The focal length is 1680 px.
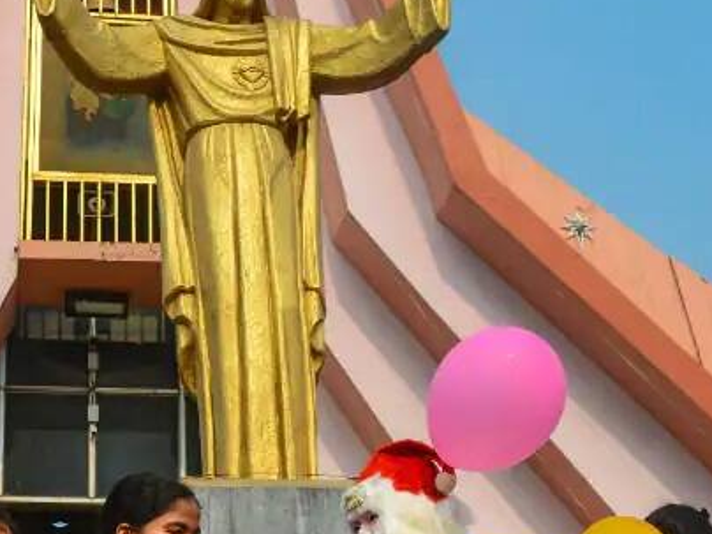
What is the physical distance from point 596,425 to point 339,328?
1578mm

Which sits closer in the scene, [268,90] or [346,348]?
[268,90]

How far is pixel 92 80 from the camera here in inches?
204

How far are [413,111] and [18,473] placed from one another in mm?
3328

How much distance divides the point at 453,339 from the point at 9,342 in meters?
3.02

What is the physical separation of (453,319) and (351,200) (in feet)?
3.05

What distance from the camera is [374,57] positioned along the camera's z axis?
5.45 metres

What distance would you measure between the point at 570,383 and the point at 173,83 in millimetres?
4903

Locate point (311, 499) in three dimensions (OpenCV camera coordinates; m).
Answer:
(-0.11, 0.60, 4.30)

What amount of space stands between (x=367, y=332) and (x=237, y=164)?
188 inches

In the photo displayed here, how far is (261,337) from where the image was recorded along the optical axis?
512 centimetres

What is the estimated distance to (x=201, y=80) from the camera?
5.30m

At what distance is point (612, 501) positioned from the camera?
30.5 ft

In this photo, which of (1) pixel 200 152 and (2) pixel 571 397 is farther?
(2) pixel 571 397

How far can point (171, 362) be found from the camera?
11001 mm

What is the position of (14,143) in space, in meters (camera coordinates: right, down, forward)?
(-2.14, -0.78, 10.47)

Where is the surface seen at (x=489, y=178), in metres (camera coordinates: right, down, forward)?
(0.74, -0.49, 9.51)

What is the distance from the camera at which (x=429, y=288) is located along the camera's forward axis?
966 cm

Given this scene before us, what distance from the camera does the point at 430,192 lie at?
986 cm

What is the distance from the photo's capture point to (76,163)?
1059 cm
